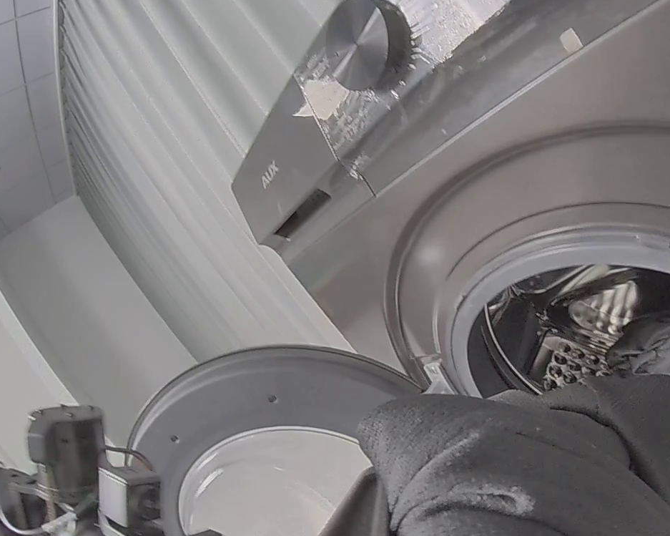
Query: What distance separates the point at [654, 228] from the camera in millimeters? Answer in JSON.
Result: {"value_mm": 165}
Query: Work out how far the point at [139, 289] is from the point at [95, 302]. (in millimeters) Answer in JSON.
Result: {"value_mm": 470}
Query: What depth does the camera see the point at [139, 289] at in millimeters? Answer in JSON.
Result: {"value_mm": 3767}
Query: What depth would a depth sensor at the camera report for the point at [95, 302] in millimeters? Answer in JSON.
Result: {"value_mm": 3529}
